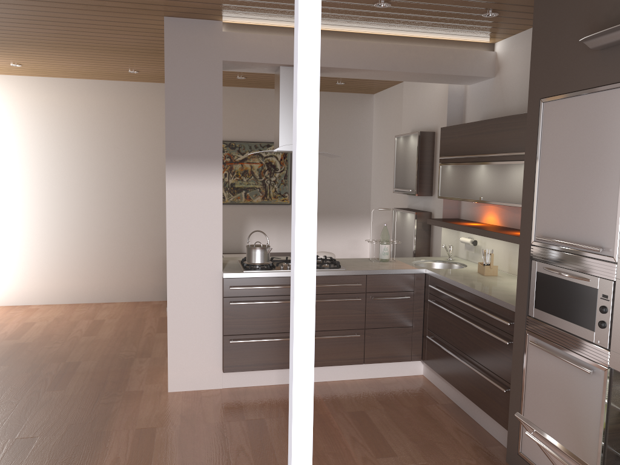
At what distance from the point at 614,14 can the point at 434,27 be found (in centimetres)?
170

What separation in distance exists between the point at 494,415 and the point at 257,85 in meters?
4.71

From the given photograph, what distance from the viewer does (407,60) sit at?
13.5 ft

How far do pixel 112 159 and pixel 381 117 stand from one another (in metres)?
3.37

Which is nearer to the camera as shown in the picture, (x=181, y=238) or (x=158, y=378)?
(x=181, y=238)

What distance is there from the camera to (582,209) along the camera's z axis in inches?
98.7

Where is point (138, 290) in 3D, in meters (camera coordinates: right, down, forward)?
(-2.15, 0.73, 6.74)

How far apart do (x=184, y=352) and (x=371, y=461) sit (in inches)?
64.3

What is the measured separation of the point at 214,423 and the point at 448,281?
6.22ft

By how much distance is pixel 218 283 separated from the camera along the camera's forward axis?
13.1 ft

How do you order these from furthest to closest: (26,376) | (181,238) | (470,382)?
1. (26,376)
2. (181,238)
3. (470,382)

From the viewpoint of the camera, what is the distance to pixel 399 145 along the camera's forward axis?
5445 mm

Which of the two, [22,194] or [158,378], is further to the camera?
[22,194]

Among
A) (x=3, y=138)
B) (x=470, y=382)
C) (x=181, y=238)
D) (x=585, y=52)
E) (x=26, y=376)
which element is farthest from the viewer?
(x=3, y=138)

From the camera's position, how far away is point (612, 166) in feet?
7.63

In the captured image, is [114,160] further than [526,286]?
Yes

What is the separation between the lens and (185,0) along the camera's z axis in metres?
3.36

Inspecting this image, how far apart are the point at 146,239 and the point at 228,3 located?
3.94m

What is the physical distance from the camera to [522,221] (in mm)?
2948

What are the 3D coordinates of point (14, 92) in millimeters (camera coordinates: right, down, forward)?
(-3411, -1609, 6192)

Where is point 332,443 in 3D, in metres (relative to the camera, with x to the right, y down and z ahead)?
(0.14, 1.29, 3.29)

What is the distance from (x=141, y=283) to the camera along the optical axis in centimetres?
674

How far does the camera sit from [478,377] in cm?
349
